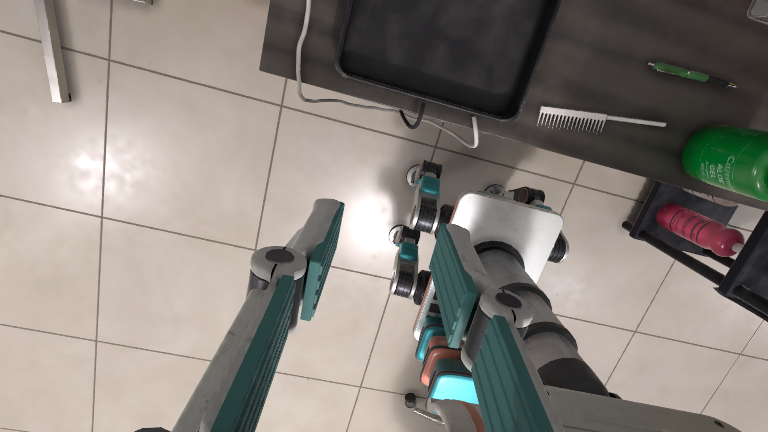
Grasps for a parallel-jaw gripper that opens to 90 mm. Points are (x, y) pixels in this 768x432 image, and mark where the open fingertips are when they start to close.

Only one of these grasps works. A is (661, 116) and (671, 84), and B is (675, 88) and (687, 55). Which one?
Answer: B

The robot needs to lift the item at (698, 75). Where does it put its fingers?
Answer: [[686, 87], [697, 62]]

